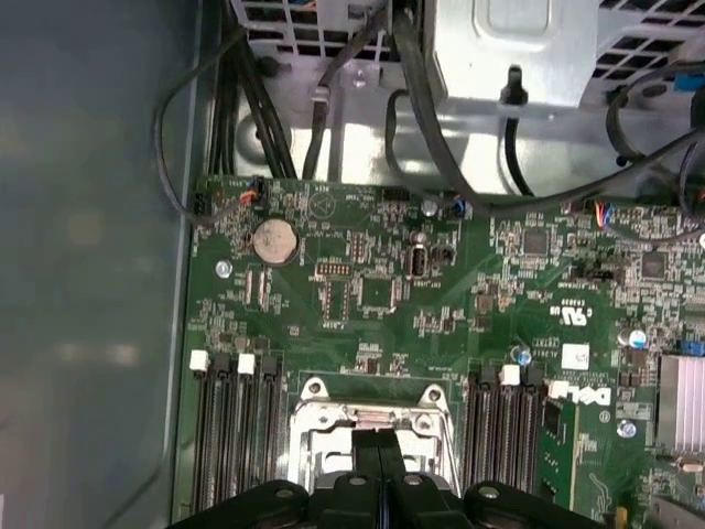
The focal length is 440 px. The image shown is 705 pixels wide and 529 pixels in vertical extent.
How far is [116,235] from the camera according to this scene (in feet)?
0.471

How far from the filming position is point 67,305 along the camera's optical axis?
0.120 metres

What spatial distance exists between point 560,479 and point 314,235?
149mm

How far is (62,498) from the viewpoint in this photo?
4.85 inches

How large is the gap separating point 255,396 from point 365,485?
10.6 centimetres

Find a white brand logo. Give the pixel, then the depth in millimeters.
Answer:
[581, 392], 206 millimeters

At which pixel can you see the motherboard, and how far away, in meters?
(375, 299), 0.205 meters

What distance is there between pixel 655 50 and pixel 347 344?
0.187 m

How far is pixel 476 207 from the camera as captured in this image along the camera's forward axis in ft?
0.605

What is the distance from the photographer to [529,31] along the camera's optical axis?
126mm

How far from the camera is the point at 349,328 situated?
205mm

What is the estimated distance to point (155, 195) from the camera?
0.170m

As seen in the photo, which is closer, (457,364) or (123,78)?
(123,78)

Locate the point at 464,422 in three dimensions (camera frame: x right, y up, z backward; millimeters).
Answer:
(53, -72, -203)

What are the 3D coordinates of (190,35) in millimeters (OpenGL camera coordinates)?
(-71, 103, -191)

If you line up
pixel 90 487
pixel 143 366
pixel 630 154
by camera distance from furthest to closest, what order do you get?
pixel 630 154
pixel 143 366
pixel 90 487

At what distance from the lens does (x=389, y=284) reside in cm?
20.6

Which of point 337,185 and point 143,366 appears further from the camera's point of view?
point 337,185

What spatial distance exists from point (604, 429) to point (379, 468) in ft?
0.469
